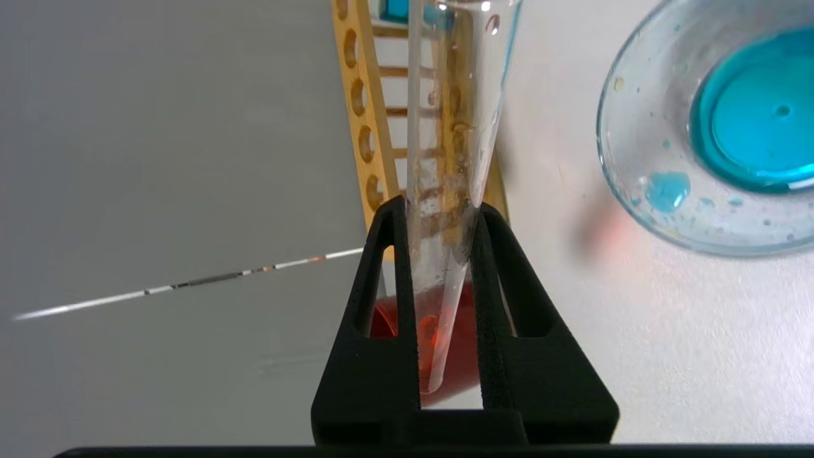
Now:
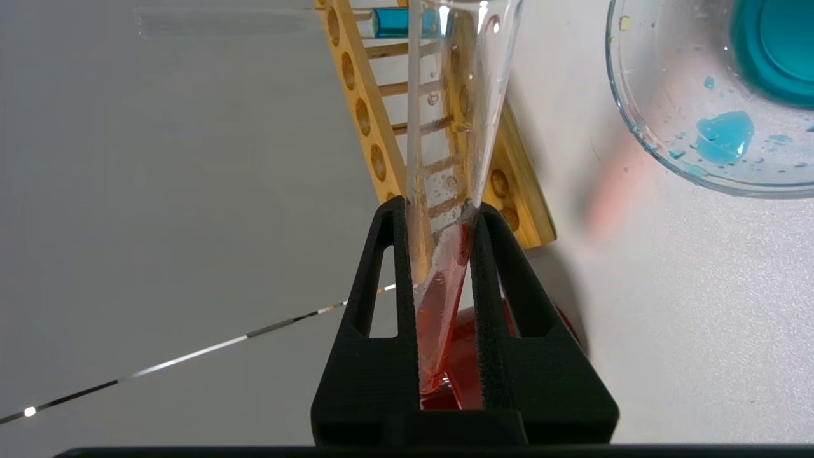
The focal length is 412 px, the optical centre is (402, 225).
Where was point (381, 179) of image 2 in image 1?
[366, 161]
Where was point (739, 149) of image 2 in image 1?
[675, 203]
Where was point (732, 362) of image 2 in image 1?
[631, 364]
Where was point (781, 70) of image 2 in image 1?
[720, 151]
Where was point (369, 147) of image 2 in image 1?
[358, 127]
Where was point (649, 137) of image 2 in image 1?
[617, 182]
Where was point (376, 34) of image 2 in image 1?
[381, 15]
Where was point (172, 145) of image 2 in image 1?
[127, 71]
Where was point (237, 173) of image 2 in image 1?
[197, 115]
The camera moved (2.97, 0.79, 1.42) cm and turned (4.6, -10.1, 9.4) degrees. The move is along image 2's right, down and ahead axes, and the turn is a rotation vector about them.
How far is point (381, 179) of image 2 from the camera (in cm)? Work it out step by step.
Same point in image 1: (366, 161)
Lens distortion: small
With the camera's turn undone = (366, 161) rotated by (-4.6, 10.1, -9.4) degrees = (431, 195)
Shift in x = 431 − 381 = 50 px
Pixels from centre = 431 − 402 = 29 px
Depth = (focal length × move right − pixels from centre × move ahead) ÷ shift = (412 × 2.97 − 29 × 1.42) ÷ 50 = (1223.64 − 41.18) ÷ 50 = 1182.46 ÷ 50 = 23.6 cm
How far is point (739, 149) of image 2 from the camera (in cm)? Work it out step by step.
Same point in image 1: (675, 203)
Lens distortion: small
With the camera's turn undone = (675, 203) rotated by (-4.6, 10.1, -9.4) degrees = (786, 178)
Shift in x = 786 − 739 = 47 px
Pixels from centre = 786 − 402 = 384 px
Depth = (focal length × move right − pixels from centre × move ahead) ÷ shift = (412 × 2.97 − 384 × 1.42) ÷ 47 = (1223.64 − 545.28) ÷ 47 = 678.36 ÷ 47 = 14.4 cm
